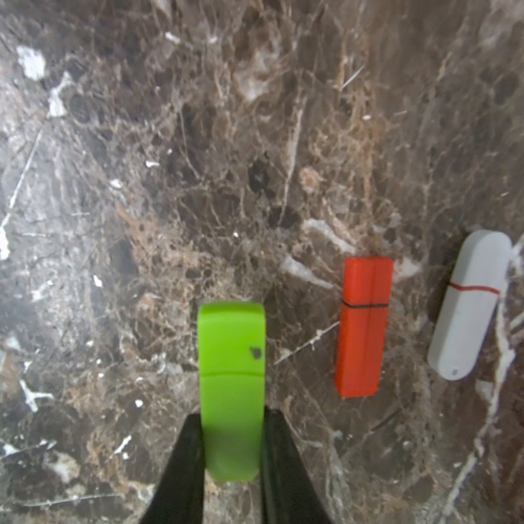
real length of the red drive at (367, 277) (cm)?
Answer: 5.5 centimetres
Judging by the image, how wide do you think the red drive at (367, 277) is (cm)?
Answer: 1.8 centimetres
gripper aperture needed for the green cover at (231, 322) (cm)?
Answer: 1.8 centimetres
